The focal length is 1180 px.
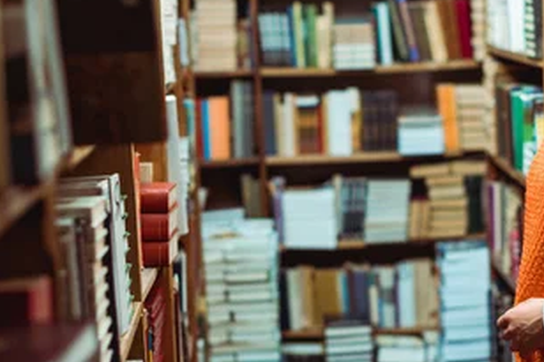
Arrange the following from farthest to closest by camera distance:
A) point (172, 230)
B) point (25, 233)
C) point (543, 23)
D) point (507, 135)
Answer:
point (507, 135) > point (543, 23) > point (172, 230) > point (25, 233)

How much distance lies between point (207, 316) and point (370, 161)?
1.07 m

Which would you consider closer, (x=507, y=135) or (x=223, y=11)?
(x=507, y=135)

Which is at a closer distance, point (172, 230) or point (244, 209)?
point (172, 230)

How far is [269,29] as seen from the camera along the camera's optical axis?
15.8ft

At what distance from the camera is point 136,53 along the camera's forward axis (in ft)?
5.35

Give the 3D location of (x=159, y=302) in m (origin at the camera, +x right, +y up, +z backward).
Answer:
(-0.26, -0.28, -2.74)

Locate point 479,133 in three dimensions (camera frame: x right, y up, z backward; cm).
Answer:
(86, 20, -484)

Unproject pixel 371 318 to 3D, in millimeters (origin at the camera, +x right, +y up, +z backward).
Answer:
(416, -575, -4892)

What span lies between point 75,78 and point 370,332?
3.33 meters

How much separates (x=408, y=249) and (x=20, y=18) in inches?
162

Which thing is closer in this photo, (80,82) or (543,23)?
(80,82)

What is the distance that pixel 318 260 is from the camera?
516 centimetres

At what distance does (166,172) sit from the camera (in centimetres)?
294

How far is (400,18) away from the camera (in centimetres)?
485

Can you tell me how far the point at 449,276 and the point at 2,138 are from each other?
3577 mm

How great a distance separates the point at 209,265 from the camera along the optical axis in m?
4.61

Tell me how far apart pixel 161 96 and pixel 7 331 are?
0.54m

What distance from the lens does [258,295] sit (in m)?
4.63

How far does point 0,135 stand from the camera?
113 centimetres

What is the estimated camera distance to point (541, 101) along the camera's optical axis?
3.47 meters

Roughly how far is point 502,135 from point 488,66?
48 cm

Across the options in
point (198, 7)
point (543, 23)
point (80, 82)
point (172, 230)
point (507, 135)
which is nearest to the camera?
point (80, 82)
